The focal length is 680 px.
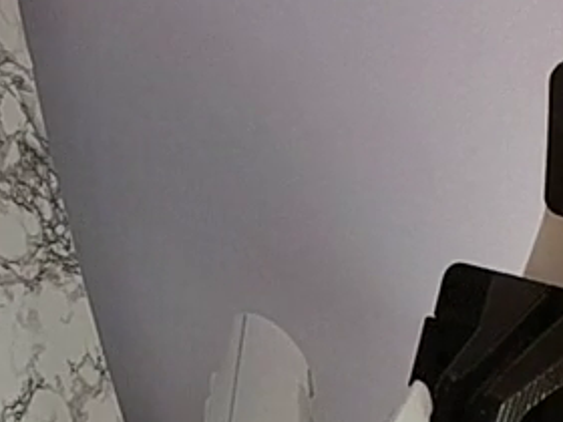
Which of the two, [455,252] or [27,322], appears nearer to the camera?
[27,322]

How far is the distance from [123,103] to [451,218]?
0.360 metres

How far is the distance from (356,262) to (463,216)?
0.399 feet

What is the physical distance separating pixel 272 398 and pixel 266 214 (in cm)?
58.5

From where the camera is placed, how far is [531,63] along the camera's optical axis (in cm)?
67.5

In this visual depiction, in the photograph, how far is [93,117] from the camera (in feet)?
2.285

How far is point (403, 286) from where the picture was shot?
2.294 feet

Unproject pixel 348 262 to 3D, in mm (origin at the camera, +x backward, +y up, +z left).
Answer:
(-699, -53, -70)

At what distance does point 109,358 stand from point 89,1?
391mm

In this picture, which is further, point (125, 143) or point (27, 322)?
point (125, 143)

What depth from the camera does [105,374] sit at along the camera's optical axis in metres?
0.673

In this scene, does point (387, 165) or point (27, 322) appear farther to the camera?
point (387, 165)

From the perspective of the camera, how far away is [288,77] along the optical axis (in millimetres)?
687

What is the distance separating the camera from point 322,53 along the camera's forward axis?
685 mm

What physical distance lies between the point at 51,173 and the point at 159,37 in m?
0.180

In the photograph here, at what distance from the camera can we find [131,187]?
701 mm

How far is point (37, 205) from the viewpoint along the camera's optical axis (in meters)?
0.601

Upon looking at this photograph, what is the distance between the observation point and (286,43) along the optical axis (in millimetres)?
685

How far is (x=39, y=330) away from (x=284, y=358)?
0.472 metres

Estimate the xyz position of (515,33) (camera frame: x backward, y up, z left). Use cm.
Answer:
(-67.4, 19.1, -24.5)

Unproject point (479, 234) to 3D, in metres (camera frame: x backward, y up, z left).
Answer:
(-0.692, -0.021, -0.207)
